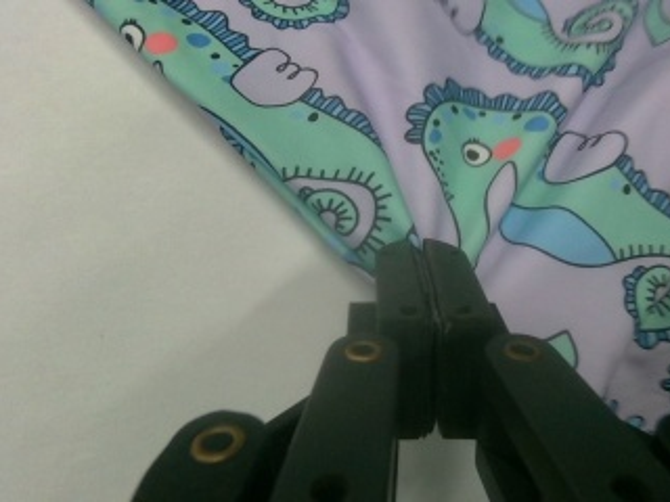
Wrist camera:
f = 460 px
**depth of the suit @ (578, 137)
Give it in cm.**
The depth of the suit @ (578, 137) is 13.1 cm.

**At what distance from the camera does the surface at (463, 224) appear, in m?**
The depth of the surface at (463, 224) is 0.112 m.

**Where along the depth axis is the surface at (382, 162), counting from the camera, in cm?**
The estimated depth of the surface at (382, 162) from the camera is 11.2 cm.

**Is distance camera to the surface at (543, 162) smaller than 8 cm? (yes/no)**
no

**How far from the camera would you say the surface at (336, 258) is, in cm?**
The camera sees the surface at (336, 258) at a depth of 10.6 cm.

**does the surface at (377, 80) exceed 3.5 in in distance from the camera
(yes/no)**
yes

